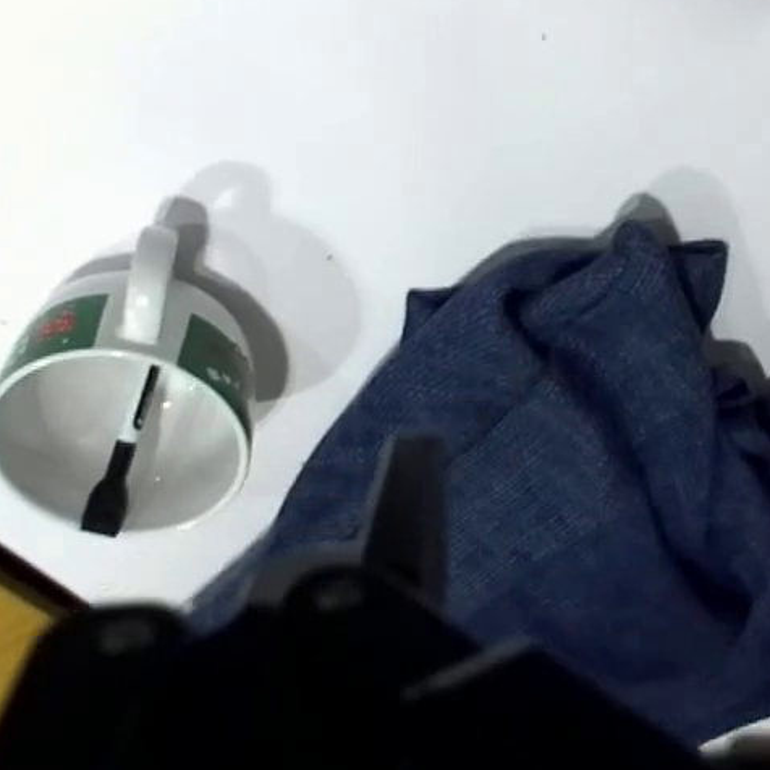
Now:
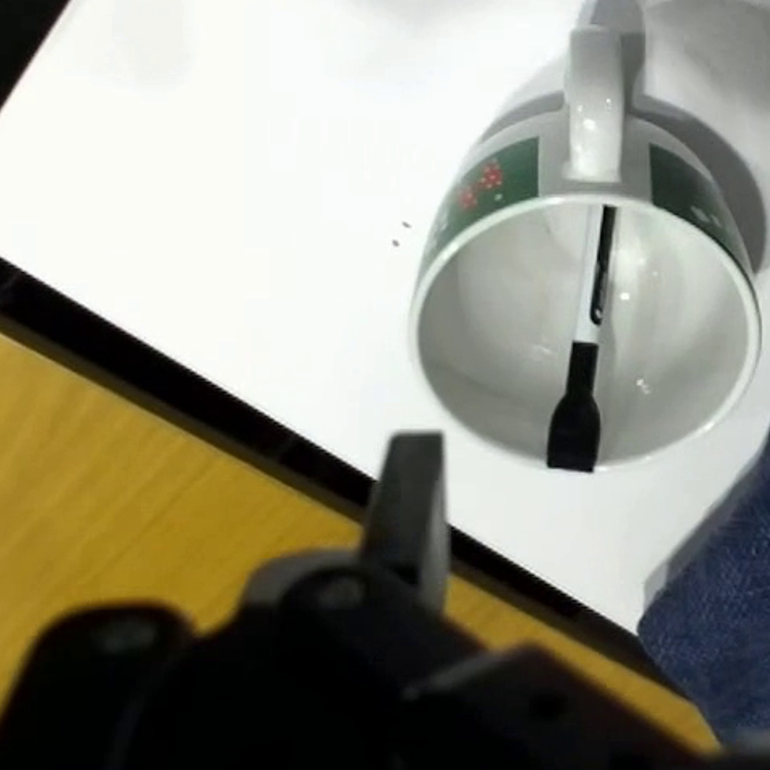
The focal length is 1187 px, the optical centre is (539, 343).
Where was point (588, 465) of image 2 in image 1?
[112, 531]
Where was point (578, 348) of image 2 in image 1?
[119, 445]
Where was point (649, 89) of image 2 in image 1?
[207, 262]
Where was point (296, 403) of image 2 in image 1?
out of view
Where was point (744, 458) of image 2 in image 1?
[259, 527]
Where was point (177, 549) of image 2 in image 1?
out of view
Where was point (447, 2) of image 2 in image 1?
[58, 177]
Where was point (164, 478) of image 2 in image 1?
out of view
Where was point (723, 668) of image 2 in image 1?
hidden
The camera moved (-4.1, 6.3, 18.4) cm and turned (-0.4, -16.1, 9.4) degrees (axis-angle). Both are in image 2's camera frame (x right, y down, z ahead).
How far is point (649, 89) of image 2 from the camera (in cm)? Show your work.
Match in image 1: (207, 262)
Lens distortion: small
With the camera's turn undone = (207, 262) rotated by (0.4, 16.1, -9.4) degrees = (538, 283)
Parallax in y = 283 - 89 = 194 px
Pixels from centre = 283 - 343 = -60 px
Depth = (focal length * move down - pixels from centre * move ahead) / parallax = (1187 * 6.3 - (-60) * 18.4) / 194 = (7478.1 - (-1104)) / 194 = 8582.1 / 194 = 44.2 cm
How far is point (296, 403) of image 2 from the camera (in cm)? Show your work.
Match in image 1: out of view, so can't triangulate
Depth by eye: about 53.8 cm
